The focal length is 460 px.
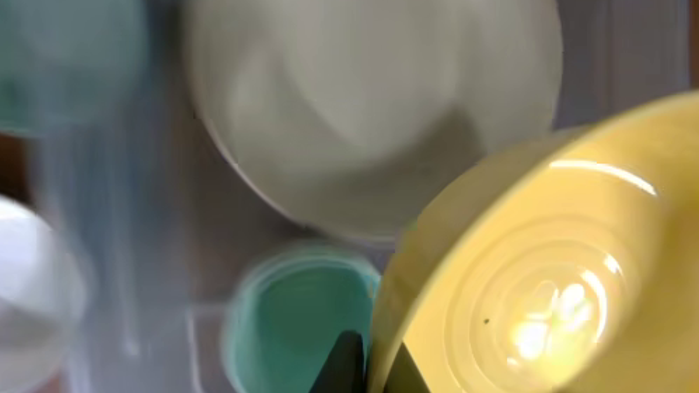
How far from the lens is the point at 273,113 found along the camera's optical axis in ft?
0.895

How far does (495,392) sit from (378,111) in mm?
194

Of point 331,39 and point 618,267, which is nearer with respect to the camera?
point 618,267

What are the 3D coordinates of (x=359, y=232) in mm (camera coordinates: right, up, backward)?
(5, -19, -240)

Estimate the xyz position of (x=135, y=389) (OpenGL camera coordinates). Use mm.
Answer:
(-143, -130, -312)

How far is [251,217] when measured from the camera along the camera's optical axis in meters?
0.311

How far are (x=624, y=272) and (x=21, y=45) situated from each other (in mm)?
343

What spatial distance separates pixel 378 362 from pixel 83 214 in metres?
0.283

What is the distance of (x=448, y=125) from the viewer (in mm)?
286

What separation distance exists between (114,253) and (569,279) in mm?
278

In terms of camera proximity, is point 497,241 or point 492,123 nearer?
point 497,241

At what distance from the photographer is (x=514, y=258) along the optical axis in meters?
0.125

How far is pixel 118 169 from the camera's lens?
0.299 metres

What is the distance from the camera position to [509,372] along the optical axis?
134mm

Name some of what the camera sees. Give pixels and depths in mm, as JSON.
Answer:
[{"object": "pale bowl", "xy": [373, 80], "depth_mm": 288}]

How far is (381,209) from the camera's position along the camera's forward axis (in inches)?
10.06

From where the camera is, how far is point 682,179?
12.4cm

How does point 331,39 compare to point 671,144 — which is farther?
point 331,39
